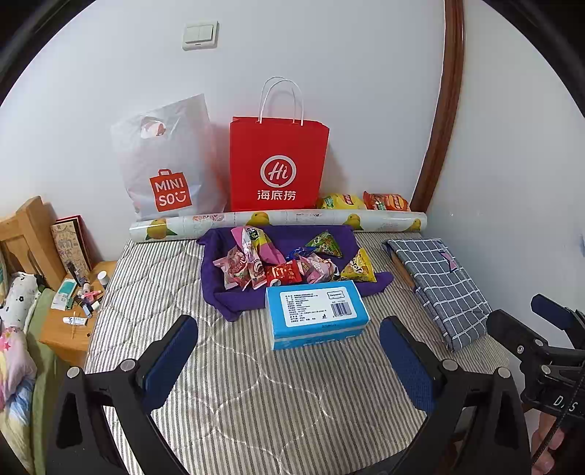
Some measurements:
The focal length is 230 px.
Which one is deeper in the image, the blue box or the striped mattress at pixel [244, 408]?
blue box

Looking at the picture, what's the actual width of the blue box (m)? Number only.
0.10

